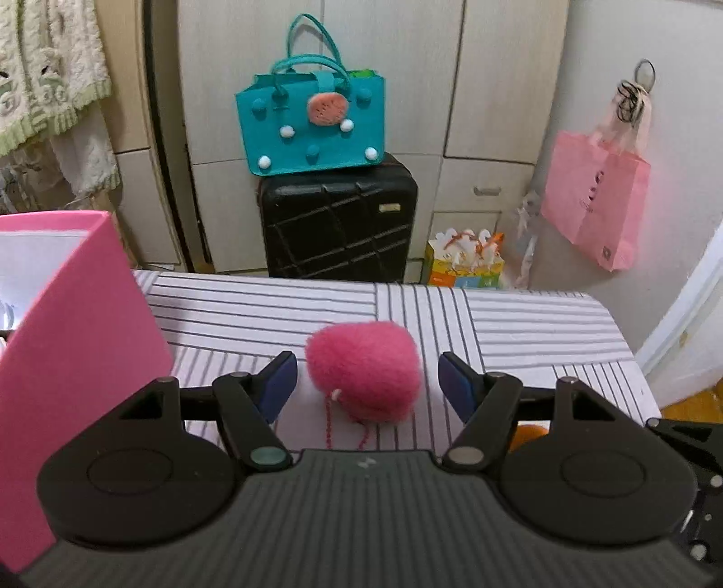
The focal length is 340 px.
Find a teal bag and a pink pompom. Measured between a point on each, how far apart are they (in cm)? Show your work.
Teal bag: pixel (322, 119), depth ≈ 59.5 cm
Pink pompom: pixel (370, 362), depth ≈ 16.4 cm
Offset across the image ≈ 35.8 cm
Depth offset = 59.5 − 16.4 = 43.1 cm
Total distance = √(offset across the image² + depth offset²) = √(35.8² + 43.1²) = 56.0 cm
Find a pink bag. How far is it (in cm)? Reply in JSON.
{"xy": [598, 176], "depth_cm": 62.4}
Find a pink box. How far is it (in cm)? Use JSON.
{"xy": [86, 343], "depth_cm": 10.2}
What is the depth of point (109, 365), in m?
0.118
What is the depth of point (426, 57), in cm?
70.5
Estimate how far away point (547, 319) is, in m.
0.243
